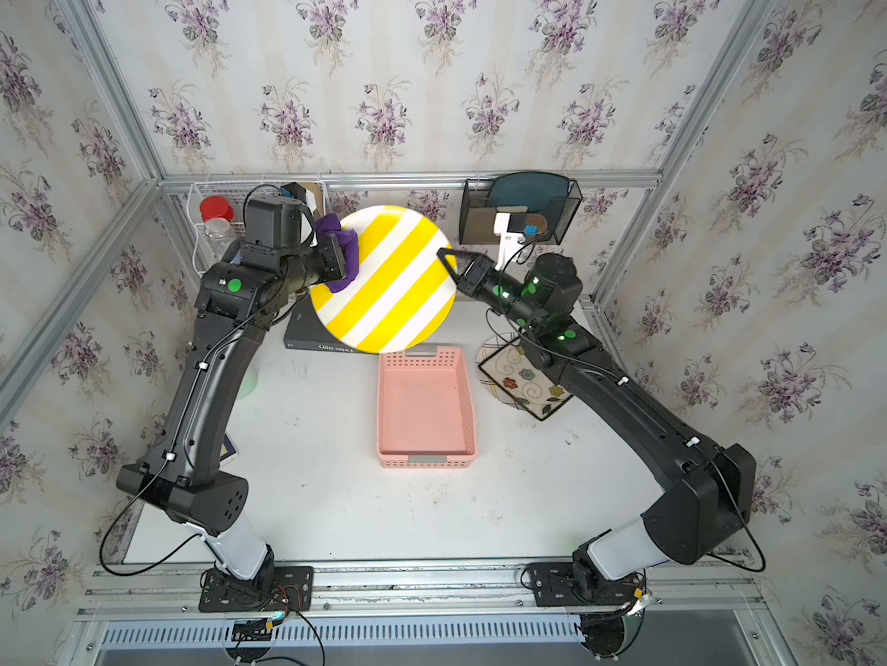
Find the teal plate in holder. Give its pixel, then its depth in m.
(538, 193), 0.939 m
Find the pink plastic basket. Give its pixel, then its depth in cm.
(418, 385), 103.8 cm
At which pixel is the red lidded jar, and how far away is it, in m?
(210, 207), 0.928 m
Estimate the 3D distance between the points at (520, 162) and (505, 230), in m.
0.450
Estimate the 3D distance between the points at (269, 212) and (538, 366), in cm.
40.8
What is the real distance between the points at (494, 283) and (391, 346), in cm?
19.5
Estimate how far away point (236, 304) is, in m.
0.439
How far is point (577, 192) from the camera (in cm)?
93.1
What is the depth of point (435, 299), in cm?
67.8
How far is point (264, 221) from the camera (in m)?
0.467
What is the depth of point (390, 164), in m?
0.974
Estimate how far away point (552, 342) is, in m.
0.571
